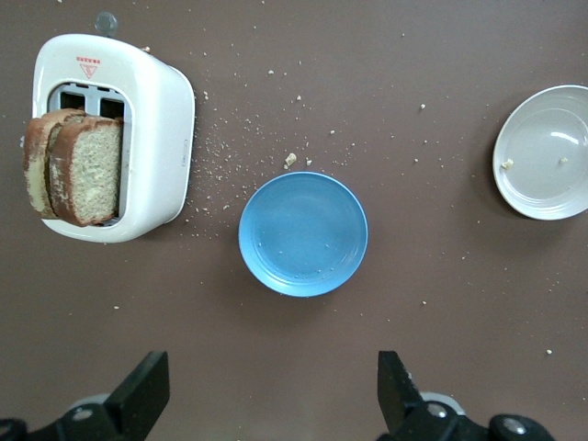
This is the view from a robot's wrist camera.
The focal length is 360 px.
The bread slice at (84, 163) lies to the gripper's left.
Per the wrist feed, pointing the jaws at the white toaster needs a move up.
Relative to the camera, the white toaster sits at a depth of 14 inches.
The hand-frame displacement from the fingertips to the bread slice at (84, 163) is 8 inches to the left, 4 inches up and 7 inches forward.
